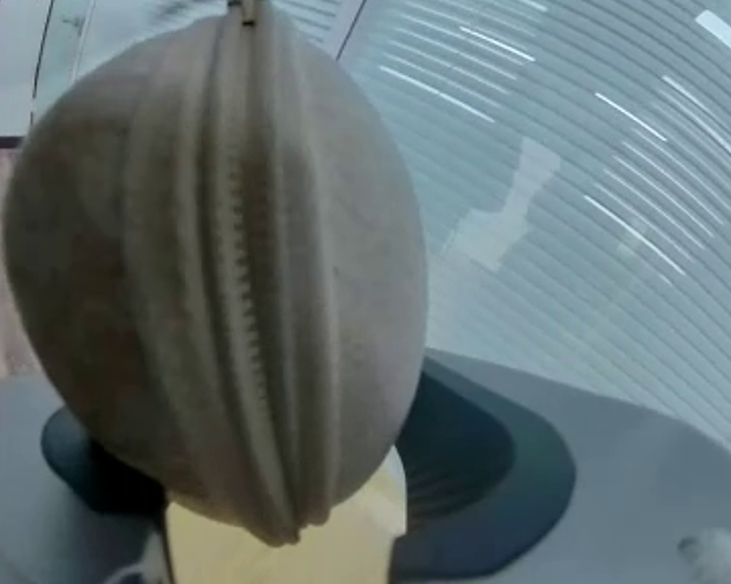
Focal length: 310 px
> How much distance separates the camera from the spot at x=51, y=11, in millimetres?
About 682 millimetres.
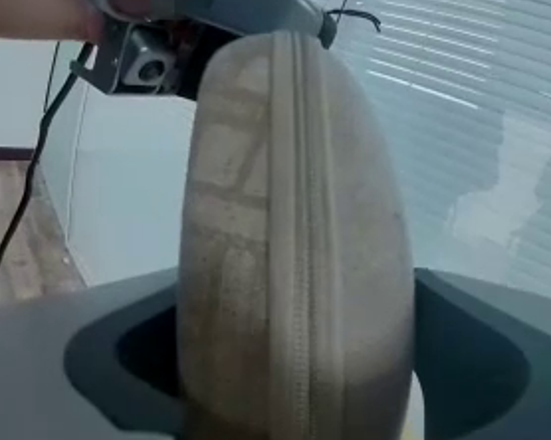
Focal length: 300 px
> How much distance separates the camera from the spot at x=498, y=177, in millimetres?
About 364 millimetres.
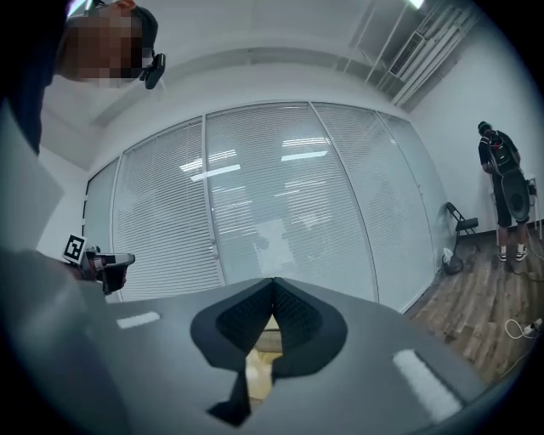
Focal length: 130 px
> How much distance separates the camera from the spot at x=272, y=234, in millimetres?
About 863 millimetres.
